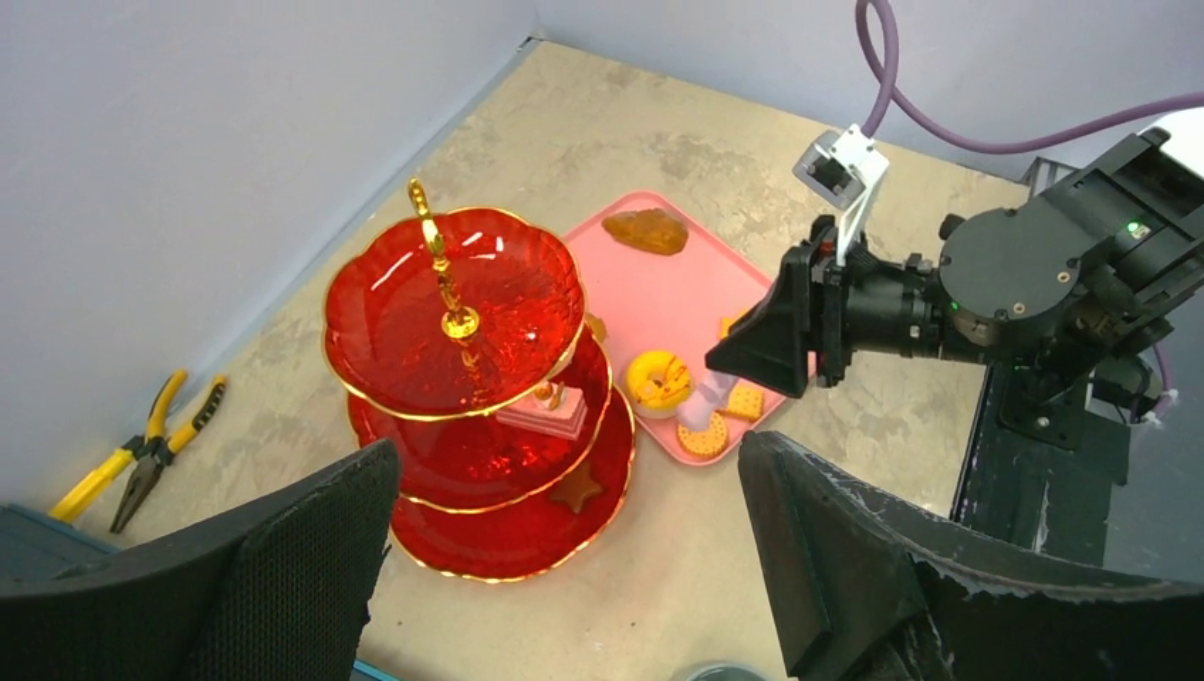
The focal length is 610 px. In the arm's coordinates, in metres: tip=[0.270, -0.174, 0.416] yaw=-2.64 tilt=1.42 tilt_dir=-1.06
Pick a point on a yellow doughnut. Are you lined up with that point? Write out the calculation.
Yellow doughnut: pixel (658, 382)
Spot straight below the gripper: (620, 659)
Offset right in the picture: about 0.038 m
Offset up in the picture: about 0.238 m
Picture right, in the arm's axes = (cos(yaw), sin(yaw)) = (cos(-2.64), sin(-2.64)) = (-0.877, -0.481)
Picture up, in the arm's axes = (-sin(yaw), cos(yaw)) = (0.481, -0.877)
Move = offset right * picture right + offset up * picture up = 0.038 * (-0.877, -0.481) + 0.238 * (0.481, -0.877) = (0.081, -0.227) m
Target = tip + move = (0.270, -0.174) + (0.081, -0.227) = (0.351, -0.401) m
Length of the move = sqrt(0.081^2 + (-0.227)^2) = 0.241 m
Lined up (within 0.02 m)? 0.241 >= 0.02, so no
